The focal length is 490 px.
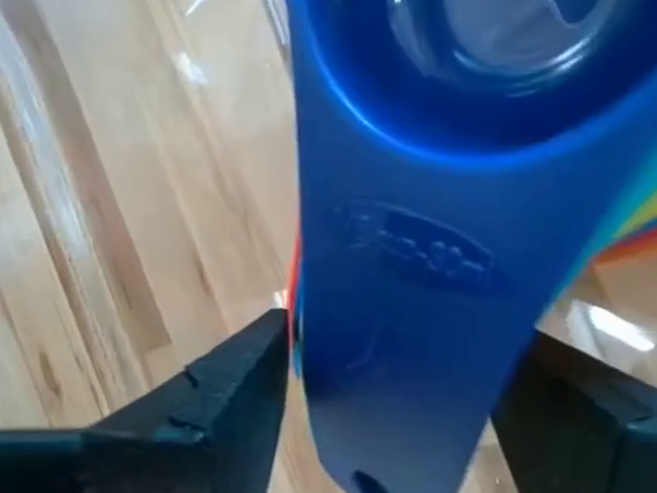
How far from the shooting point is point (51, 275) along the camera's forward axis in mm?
302

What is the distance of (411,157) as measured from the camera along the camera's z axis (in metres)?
0.06

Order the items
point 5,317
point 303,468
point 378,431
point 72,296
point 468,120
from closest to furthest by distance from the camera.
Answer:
1. point 468,120
2. point 378,431
3. point 303,468
4. point 72,296
5. point 5,317

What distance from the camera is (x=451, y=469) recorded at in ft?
0.28

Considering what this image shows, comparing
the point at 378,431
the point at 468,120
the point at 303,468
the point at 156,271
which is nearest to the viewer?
the point at 468,120

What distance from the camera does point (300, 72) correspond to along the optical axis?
66 millimetres

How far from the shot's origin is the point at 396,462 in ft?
0.31

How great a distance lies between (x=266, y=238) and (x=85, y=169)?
4.99 inches

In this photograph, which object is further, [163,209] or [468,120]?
[163,209]

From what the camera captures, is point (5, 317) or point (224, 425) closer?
point (224, 425)

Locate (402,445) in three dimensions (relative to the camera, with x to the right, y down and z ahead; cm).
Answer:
(1.4, 3.7, 9.0)

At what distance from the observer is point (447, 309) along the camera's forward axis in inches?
2.72

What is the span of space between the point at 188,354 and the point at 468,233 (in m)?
0.20

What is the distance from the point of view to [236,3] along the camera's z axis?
17.4 centimetres

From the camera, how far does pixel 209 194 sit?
203 mm

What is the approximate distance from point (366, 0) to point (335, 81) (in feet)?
0.04

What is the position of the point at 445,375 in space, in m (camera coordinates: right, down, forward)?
(0.018, 0.020, 0.075)

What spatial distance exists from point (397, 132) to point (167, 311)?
0.20 meters

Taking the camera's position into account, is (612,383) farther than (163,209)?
No

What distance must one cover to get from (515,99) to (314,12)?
28mm

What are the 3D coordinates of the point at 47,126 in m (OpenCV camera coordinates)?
(-0.155, -0.066, 0.267)

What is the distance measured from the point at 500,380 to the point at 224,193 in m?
0.15

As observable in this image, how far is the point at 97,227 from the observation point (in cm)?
25.9
